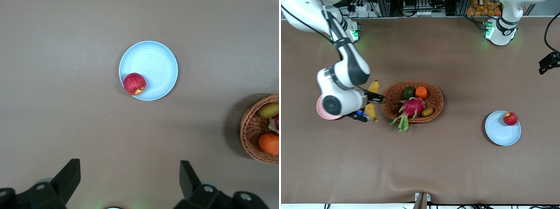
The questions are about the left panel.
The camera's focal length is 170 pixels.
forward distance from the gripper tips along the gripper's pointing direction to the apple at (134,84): 15.1 inches
